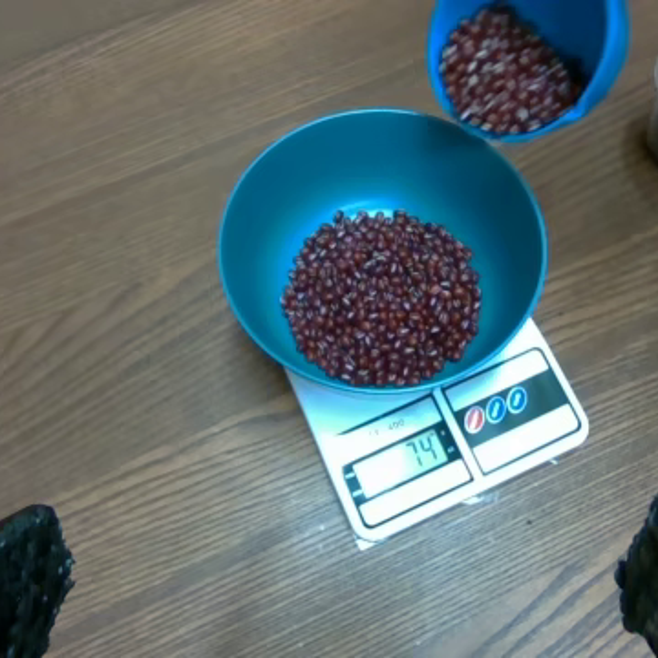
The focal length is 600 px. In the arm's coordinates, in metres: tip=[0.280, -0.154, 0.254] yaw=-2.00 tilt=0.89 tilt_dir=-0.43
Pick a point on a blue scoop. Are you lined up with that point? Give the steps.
Blue scoop: pixel (583, 26)
Going straight down, the gripper lands at: (355, 587)
Gap right in the image: about 0.103 m
Gap up in the image: about 0.231 m
Image right, in the arm's axes = (cos(yaw), sin(yaw)) = (cos(-2.00), sin(-2.00)) = (-0.416, -0.909)
Image up, in the arm's axes = (-sin(yaw), cos(yaw)) = (0.909, -0.416)
Move = gap right * image right + gap up * image up = 0.103 * (-0.416, -0.909) + 0.231 * (0.909, -0.416) = (0.167, -0.190) m
New position = tip + move = (0.280, -0.154) + (0.167, -0.190) = (0.447, -0.344) m
Length of the move = sqrt(0.167^2 + (-0.190)^2) = 0.253 m
Lined up (within 0.02 m)? 0.253 >= 0.02, so no
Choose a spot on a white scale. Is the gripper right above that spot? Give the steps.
White scale: pixel (421, 448)
Going straight down, the gripper lands at: (355, 587)
Gap right in the image: about 0.038 m
Gap up in the image: about 0.073 m
Image right, in the arm's axes = (cos(yaw), sin(yaw)) = (cos(-2.00), sin(-2.00)) = (-0.416, -0.909)
Image up, in the arm's axes = (-sin(yaw), cos(yaw)) = (0.909, -0.416)
Move = gap right * image right + gap up * image up = 0.038 * (-0.416, -0.909) + 0.073 * (0.909, -0.416) = (0.051, -0.065) m
New position = tip + move = (0.280, -0.154) + (0.051, -0.065) = (0.331, -0.219) m
Length of the move = sqrt(0.051^2 + (-0.065)^2) = 0.083 m
Lined up (within 0.02 m)? 0.083 >= 0.02, so no
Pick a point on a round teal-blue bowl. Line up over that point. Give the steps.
Round teal-blue bowl: pixel (368, 161)
Going straight down, the gripper lands at: (355, 587)
Gap right in the image: about 0.007 m
Gap up in the image: about 0.235 m
Image right, in the arm's axes = (cos(yaw), sin(yaw)) = (cos(-2.00), sin(-2.00)) = (-0.416, -0.909)
Image up, in the arm's axes = (-sin(yaw), cos(yaw)) = (0.909, -0.416)
Move = gap right * image right + gap up * image up = 0.007 * (-0.416, -0.909) + 0.235 * (0.909, -0.416) = (0.211, -0.104) m
New position = tip + move = (0.280, -0.154) + (0.211, -0.104) = (0.491, -0.258) m
Length of the move = sqrt(0.211^2 + (-0.104)^2) = 0.235 m
Lined up already (within 0.02 m)? 0.235 >= 0.02, so no
